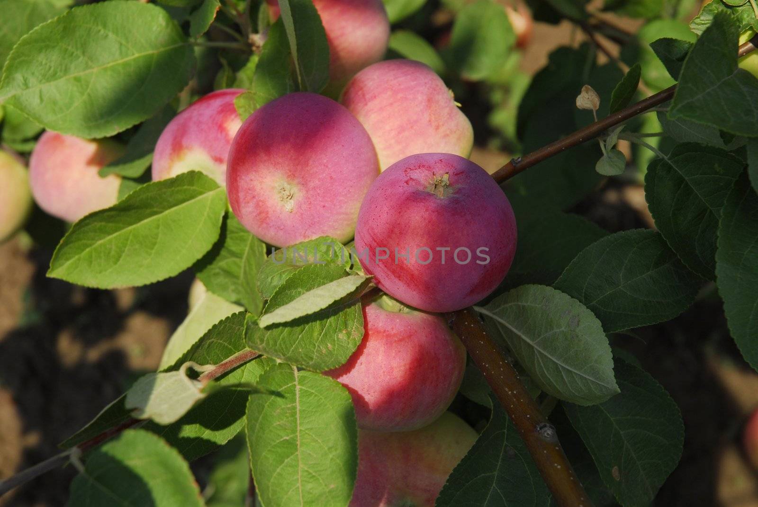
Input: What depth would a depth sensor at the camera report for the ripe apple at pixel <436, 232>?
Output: 38.8 centimetres
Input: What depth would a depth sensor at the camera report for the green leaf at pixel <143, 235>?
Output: 46.9 centimetres
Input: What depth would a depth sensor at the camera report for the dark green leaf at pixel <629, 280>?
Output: 42.9 centimetres
